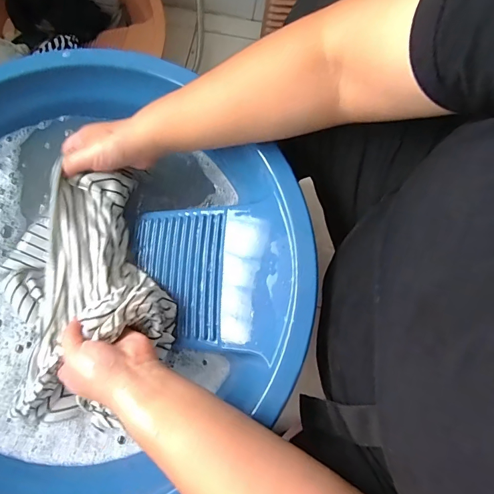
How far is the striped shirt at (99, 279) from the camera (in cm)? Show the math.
Opposite edges: (86, 173), (101, 429)
True span ≈ 27.3 cm
Span in the image = sqrt((101 - 86)^2 + (429 - 173)^2) = 256 px
Focal length ≈ 380 px
Depth = focal length * true span / span in the image = 380 * 27.3 / 256 = 40.5 cm
